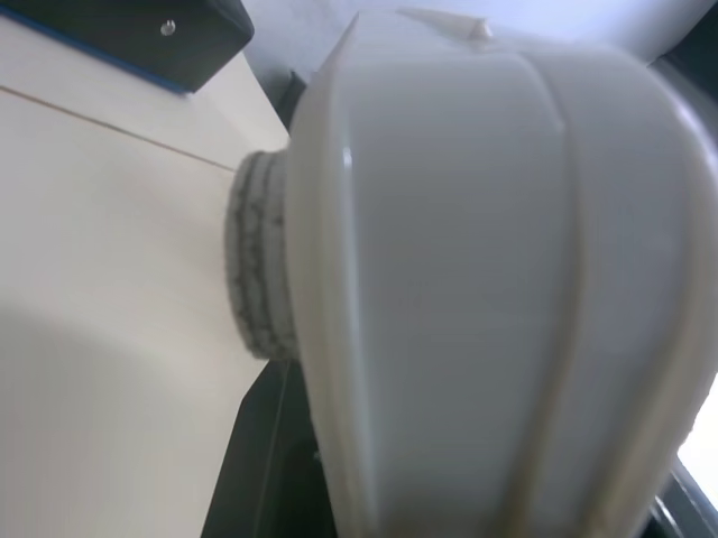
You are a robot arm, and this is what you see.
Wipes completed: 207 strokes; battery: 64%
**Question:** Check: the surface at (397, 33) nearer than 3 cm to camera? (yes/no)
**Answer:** no

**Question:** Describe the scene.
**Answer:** A glossy white, rounded plastic object fills much of the view, with a rough grey pad sticking out from its left side. To its left is a pale cream surface with a thin dark seam, and a dark block with a blue edge sits at the top left. Other dark shapes are partly visible behind the white object.

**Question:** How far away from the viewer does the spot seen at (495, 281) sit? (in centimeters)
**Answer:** 5.3

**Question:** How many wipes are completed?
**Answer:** 207 strokes

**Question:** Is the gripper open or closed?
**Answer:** Can't tell from this view

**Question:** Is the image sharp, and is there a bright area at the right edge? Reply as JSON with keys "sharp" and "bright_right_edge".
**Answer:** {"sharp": false, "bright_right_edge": true}

